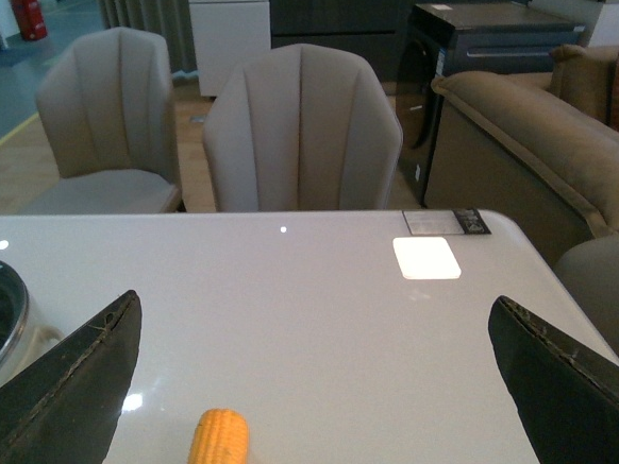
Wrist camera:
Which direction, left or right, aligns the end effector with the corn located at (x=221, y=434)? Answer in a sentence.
Relative to my fingers, the corn located at (x=221, y=434) is on my left.
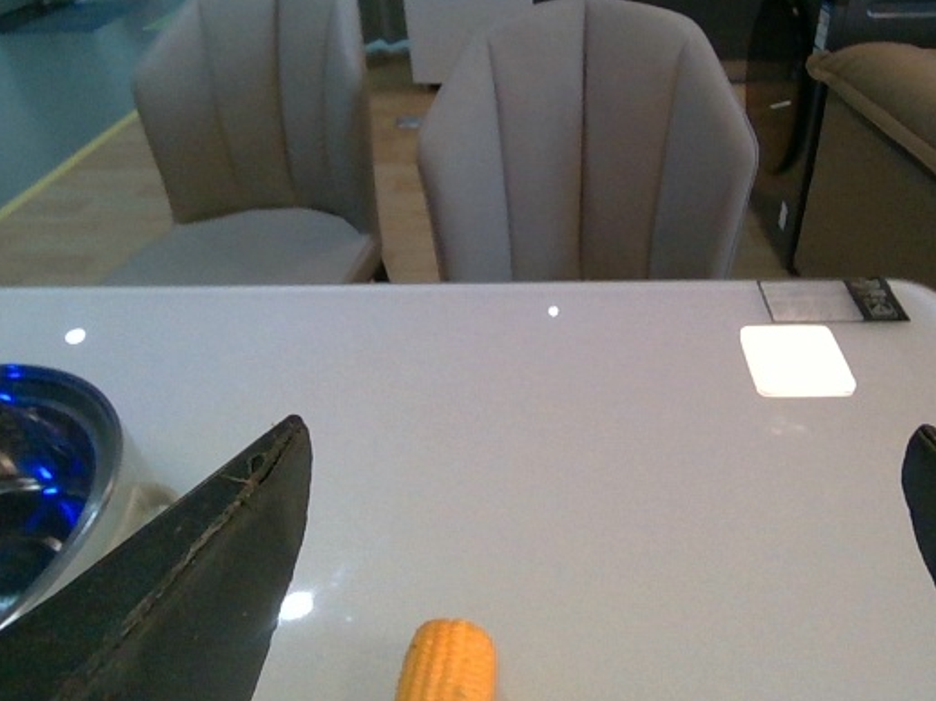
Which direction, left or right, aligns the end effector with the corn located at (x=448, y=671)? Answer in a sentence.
Relative to my fingers, the corn located at (x=448, y=671) is on my left.
